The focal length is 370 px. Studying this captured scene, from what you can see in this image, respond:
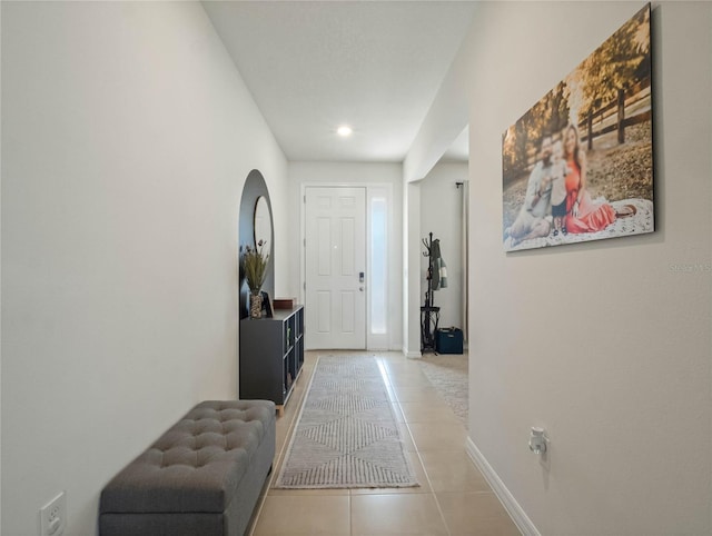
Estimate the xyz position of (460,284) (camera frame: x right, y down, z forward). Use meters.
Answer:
(1.57, 0.24, 5.57)

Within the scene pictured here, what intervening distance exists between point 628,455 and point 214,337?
2.15 m

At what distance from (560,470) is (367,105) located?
127 inches

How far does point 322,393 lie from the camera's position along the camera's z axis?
3559 mm

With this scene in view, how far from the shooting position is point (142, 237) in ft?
5.09

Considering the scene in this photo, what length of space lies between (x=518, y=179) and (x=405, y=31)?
1.47m

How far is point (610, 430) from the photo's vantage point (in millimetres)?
1104

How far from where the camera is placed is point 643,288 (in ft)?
3.18

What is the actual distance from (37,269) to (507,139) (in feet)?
6.11

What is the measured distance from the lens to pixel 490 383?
2.02 metres

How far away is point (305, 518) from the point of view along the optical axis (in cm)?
177

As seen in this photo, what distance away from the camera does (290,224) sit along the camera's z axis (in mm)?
5367

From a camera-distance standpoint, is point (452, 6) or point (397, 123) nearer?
point (452, 6)

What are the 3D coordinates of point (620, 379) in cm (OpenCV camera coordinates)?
(76, 32, 106)

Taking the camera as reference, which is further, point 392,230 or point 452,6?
point 392,230

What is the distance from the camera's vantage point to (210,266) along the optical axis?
7.68 ft

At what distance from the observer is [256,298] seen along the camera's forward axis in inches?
122

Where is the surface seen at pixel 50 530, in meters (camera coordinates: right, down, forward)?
(-0.88, 0.76, 1.06)

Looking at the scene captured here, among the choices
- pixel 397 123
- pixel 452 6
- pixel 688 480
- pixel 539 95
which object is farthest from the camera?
pixel 397 123

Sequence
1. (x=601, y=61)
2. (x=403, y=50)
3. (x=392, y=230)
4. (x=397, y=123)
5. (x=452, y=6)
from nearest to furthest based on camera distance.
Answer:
(x=601, y=61) < (x=452, y=6) < (x=403, y=50) < (x=397, y=123) < (x=392, y=230)

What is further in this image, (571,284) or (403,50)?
(403,50)

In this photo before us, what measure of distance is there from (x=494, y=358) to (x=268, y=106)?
3025 millimetres

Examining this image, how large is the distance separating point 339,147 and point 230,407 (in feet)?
11.9
